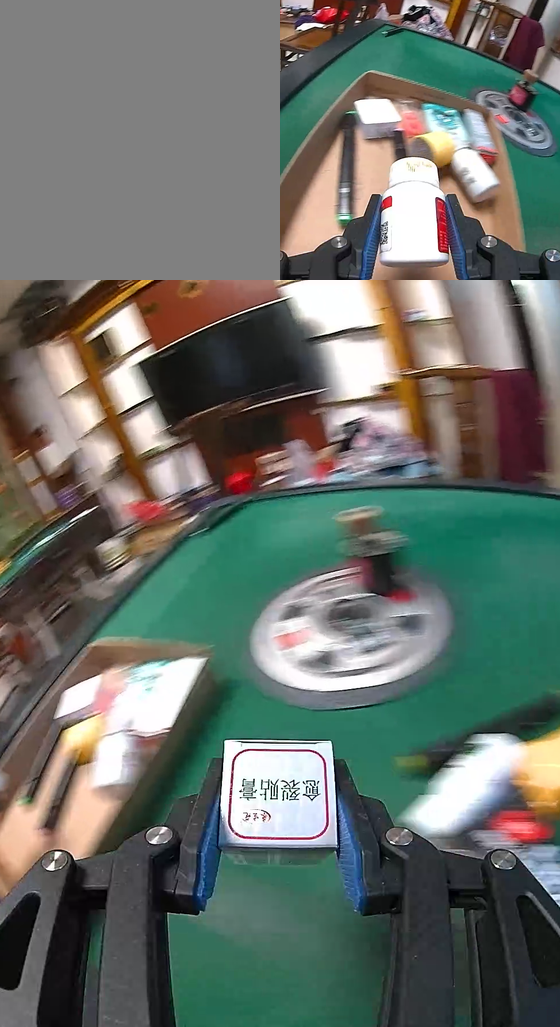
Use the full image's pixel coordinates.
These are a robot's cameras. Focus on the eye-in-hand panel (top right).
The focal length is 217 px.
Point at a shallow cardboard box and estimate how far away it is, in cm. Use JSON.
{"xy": [302, 181], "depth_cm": 17.6}
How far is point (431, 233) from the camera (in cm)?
9.3
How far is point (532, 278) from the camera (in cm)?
6.2
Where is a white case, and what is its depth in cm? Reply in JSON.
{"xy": [376, 115], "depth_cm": 25.1}
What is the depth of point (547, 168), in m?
0.329
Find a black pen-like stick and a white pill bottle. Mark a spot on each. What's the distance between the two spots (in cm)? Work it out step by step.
Black pen-like stick: pixel (346, 167), depth ≈ 20.4 cm
White pill bottle: pixel (413, 214), depth ≈ 9.7 cm
Gap across the image ≈ 6.6 cm
Depth gap = 20.4 − 9.7 = 10.7 cm
Total distance = √(gap across the image² + depth gap²) = √(6.6² + 10.7²) = 12.6 cm
